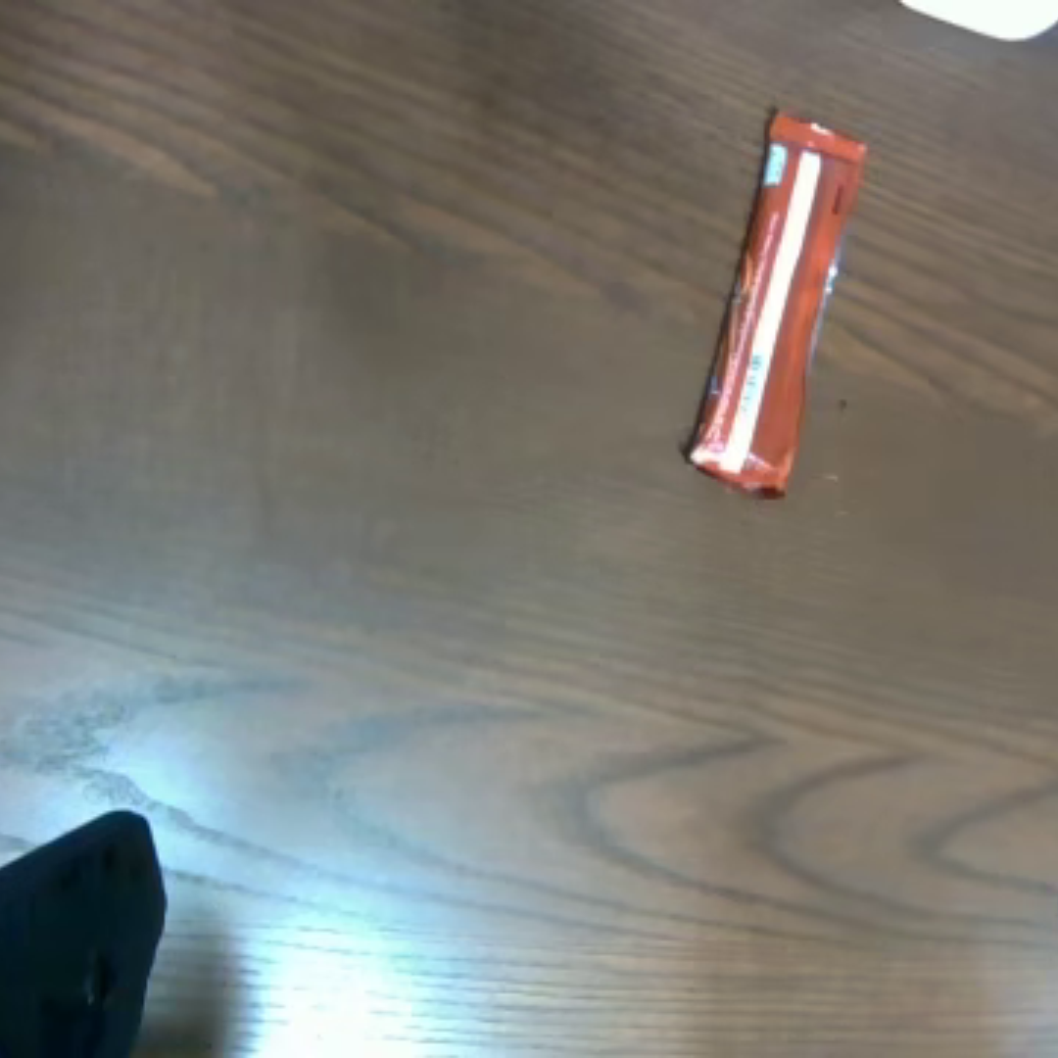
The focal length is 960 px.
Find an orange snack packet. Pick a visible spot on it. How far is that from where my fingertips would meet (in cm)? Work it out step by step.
Where the fingertips would meet: at (597, 869), depth ≈ 9.5 cm
Orange snack packet: at (747, 439), depth ≈ 44.2 cm
Ahead = object depth − fingertip depth = 44.2 − 9.5 = 34.7 cm
Right of the fingertips ≈ 6.6 cm
Down from the fingertips ≈ -7.6 cm
Distance = √(ahead² + right² + down²) = √(34.7² + 6.6² + (-7.6)²) = 36.1 cm
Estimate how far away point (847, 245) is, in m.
0.463
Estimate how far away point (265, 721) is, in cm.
38.3
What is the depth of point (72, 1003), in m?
0.085
